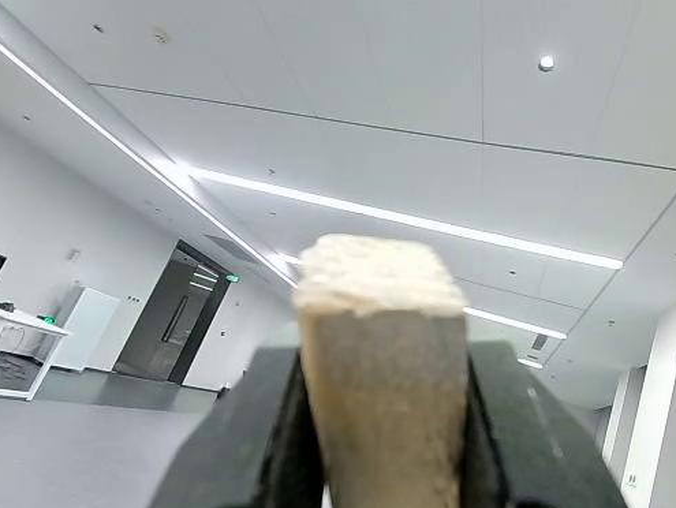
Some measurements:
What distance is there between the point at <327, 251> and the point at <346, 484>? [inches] Approximately 1.6 in
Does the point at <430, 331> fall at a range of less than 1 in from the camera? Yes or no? No
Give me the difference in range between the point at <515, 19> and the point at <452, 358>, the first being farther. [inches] Approximately 67.6 in
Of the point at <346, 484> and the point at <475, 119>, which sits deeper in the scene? The point at <475, 119>
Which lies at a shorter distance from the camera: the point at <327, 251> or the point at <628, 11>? The point at <327, 251>
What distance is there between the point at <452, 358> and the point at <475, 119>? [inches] Approximately 95.1 in
